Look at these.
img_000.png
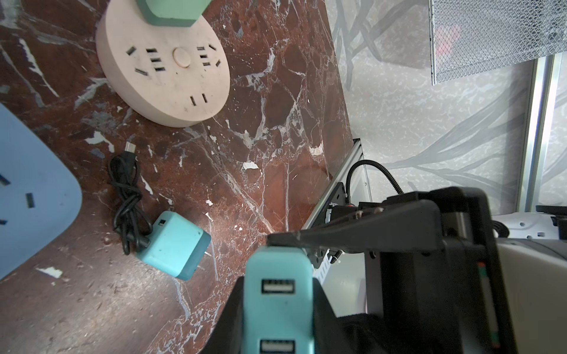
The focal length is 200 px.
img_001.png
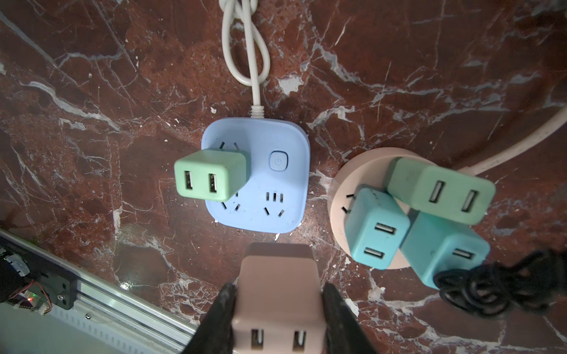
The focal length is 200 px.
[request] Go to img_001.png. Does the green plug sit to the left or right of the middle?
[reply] Right.
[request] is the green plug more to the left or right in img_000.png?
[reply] Left.
